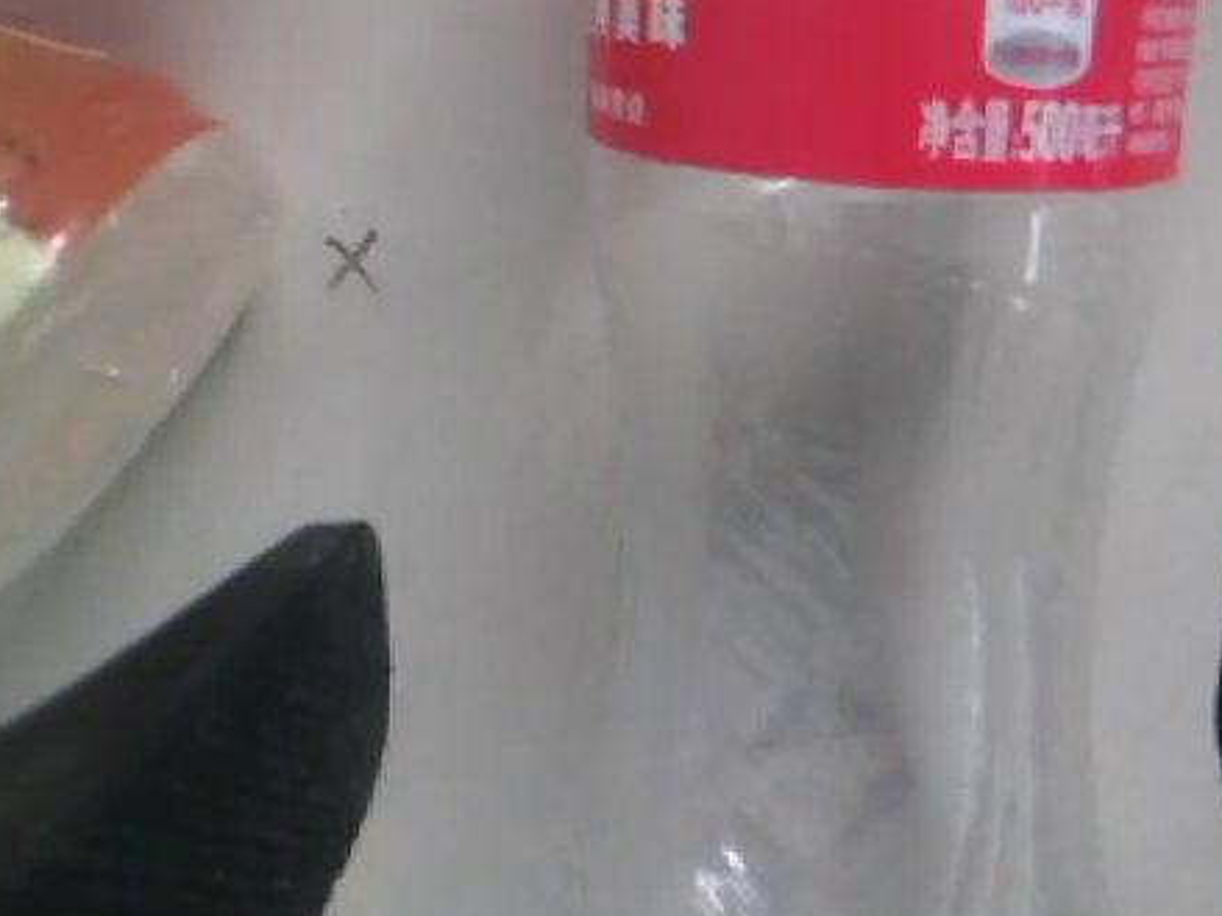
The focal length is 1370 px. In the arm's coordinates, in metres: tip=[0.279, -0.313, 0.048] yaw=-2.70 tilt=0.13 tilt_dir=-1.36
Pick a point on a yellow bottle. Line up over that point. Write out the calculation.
Yellow bottle: at (48, 343)
Where the gripper would land: (805, 388)
Error right in the image ≈ -0.073 m
Error up in the image ≈ 0.020 m
Image right, in the arm's axes = (cos(yaw), sin(yaw)) = (cos(-2.70), sin(-2.70)) = (-0.904, -0.427)
Image up, in the arm's axes = (-sin(yaw), cos(yaw)) = (0.427, -0.904)
Move = error right × image right + error up × image up = -0.073 × (-0.904, -0.427) + 0.020 × (0.427, -0.904) = (0.075, 0.013) m
Goal = tip + move = (0.279, -0.313) + (0.075, 0.013) = (0.354, -0.300) m
Length of the move = √(0.075² + 0.013²) = 0.076 m
Lined up before the move (within 0.02 m)? 0.076 ≥ 0.02, so no
